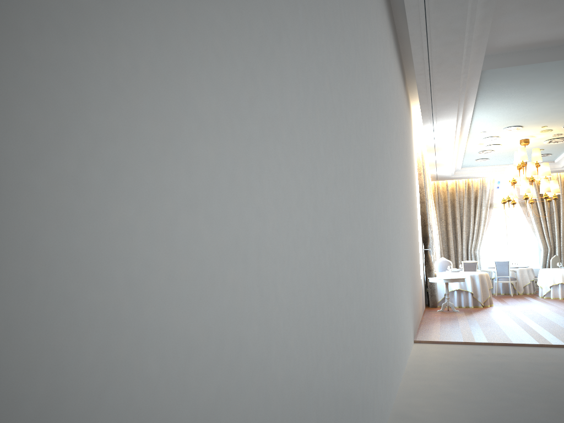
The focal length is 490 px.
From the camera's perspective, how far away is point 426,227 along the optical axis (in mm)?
12302

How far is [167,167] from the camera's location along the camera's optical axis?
0.90m

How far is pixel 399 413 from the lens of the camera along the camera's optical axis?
4.04 meters

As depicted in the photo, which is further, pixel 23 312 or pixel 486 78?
pixel 486 78

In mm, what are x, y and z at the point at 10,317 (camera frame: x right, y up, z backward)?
(-311, -121, -559)

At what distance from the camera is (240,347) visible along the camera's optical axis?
3.86 ft

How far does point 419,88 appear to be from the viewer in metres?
8.21

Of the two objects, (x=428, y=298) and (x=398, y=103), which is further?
(x=428, y=298)

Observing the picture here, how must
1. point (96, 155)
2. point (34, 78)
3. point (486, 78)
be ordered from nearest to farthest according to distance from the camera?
point (34, 78) → point (96, 155) → point (486, 78)

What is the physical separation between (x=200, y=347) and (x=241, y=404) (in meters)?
0.27

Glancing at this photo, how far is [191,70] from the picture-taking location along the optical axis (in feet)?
3.31

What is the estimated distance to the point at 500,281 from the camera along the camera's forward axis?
15135 millimetres

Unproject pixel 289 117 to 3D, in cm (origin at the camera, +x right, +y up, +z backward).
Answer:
(3, 32, -167)

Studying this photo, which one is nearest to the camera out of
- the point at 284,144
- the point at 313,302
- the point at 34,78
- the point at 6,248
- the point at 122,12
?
the point at 6,248

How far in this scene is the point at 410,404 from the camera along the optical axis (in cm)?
427

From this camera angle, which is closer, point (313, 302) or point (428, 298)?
point (313, 302)

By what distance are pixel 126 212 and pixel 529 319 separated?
10.2 metres

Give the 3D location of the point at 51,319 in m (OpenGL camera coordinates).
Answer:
(-0.29, -0.14, -0.62)

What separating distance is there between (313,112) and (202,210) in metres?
1.10

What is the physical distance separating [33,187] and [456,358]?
6.37m

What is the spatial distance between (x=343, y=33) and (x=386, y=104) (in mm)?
2431

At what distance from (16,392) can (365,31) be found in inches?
146

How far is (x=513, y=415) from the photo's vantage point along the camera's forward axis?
3932 mm
